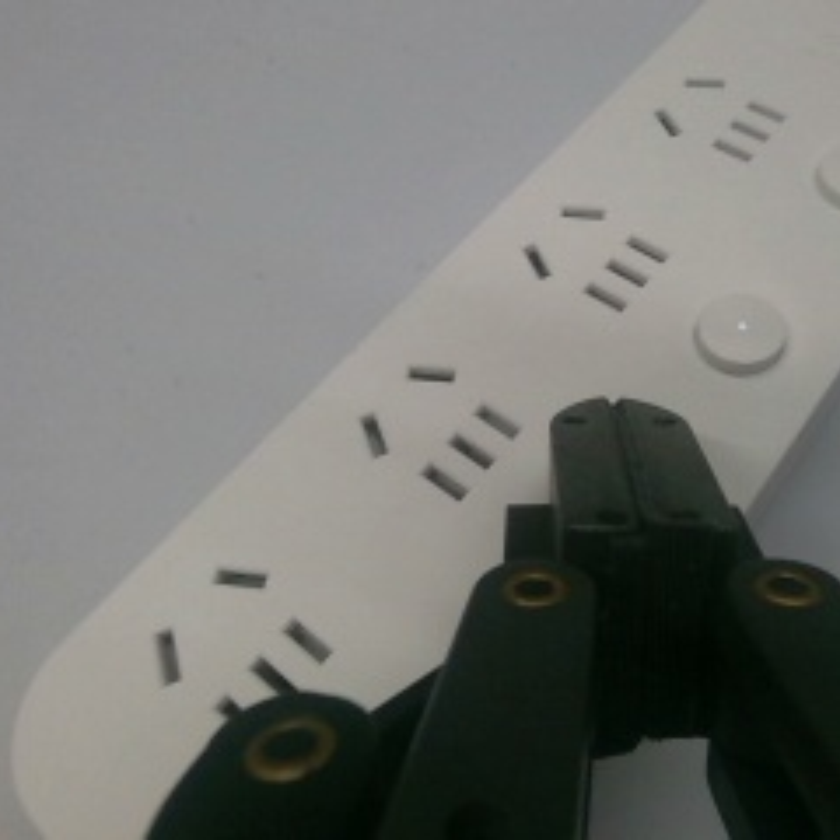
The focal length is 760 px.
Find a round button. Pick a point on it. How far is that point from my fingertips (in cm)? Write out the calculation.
Where the fingertips would meet: pixel (587, 464), depth ≈ 11.2 cm
Round button: pixel (743, 330), depth ≈ 12.2 cm
Ahead = object depth − fingertip depth = 12.2 − 11.2 = 1.0 cm
Right of the fingertips ≈ 2.6 cm
Down from the fingertips ≈ -2.1 cm
Straight-line distance = √(ahead² + right² + down²) = √(1.0² + 2.6² + (-2.1)²) = 3.5 cm
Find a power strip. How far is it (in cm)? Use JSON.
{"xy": [680, 271], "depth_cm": 13.1}
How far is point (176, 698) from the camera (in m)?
0.10
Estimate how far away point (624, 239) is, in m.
0.14
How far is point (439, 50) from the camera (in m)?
0.21
